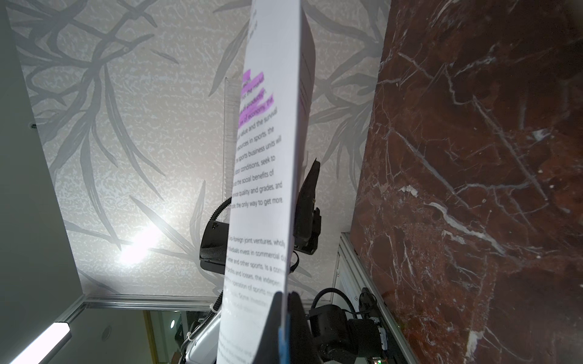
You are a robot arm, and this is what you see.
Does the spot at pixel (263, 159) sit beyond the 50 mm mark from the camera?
Yes.
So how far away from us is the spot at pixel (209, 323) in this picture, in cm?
That's 35.7 cm.
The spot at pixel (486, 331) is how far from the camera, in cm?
The spot at pixel (486, 331) sits about 23.4 cm away.
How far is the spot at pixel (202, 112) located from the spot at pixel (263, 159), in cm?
Around 56.3 cm, point to point.
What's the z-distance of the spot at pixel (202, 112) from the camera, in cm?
About 59.6 cm from the camera.
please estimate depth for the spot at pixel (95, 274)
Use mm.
The spot at pixel (95, 274) sits about 749 mm away.
